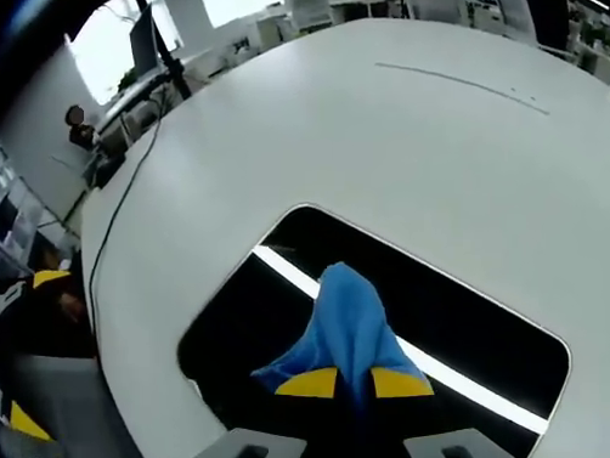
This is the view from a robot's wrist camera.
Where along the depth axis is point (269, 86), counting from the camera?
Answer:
40.7 cm
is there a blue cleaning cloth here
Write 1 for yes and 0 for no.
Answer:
1
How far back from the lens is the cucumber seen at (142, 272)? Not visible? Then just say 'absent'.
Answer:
absent
